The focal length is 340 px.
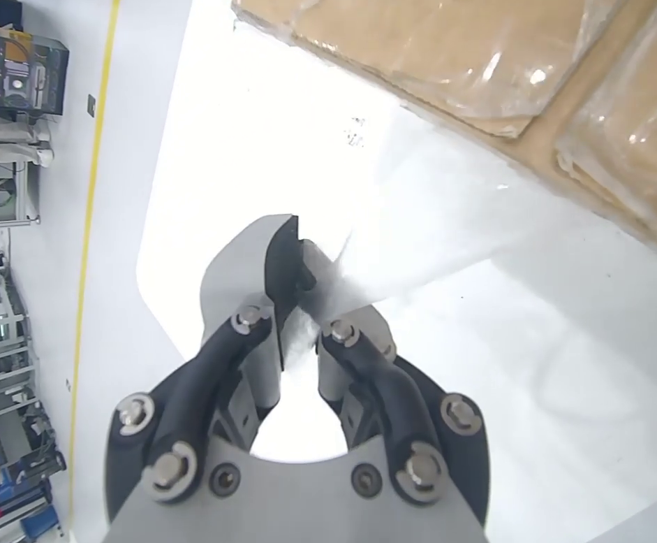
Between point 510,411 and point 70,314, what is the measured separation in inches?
131.41

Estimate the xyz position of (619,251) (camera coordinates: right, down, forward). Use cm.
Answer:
(17.0, -1.2, 19.9)

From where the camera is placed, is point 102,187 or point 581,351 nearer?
point 581,351

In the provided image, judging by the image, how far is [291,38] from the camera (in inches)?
4.08

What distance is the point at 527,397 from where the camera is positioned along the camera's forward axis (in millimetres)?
246

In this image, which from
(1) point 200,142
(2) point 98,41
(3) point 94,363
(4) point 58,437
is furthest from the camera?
(4) point 58,437

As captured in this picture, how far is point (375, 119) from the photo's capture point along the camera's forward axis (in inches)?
10.32

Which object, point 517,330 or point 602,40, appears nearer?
point 602,40

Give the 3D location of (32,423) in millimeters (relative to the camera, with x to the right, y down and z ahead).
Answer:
(-3656, 1913, 3801)

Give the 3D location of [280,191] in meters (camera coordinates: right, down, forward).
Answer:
(-0.049, -0.081, 0.332)

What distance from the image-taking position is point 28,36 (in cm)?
173.7

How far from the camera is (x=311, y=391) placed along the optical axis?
363 mm

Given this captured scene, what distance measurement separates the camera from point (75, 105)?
6.402 ft

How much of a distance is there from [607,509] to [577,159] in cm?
27.9

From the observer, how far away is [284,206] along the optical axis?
333 mm

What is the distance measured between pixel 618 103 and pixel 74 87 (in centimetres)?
281.6

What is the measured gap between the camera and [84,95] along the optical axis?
1864 mm

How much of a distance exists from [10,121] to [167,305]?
2918 millimetres

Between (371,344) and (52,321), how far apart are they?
3.986 meters

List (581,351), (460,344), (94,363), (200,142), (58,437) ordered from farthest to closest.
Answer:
(58,437) → (94,363) → (200,142) → (460,344) → (581,351)

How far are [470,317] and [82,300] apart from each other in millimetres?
2966

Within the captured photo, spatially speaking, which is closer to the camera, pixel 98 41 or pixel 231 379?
pixel 231 379

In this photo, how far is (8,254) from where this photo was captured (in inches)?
143.87
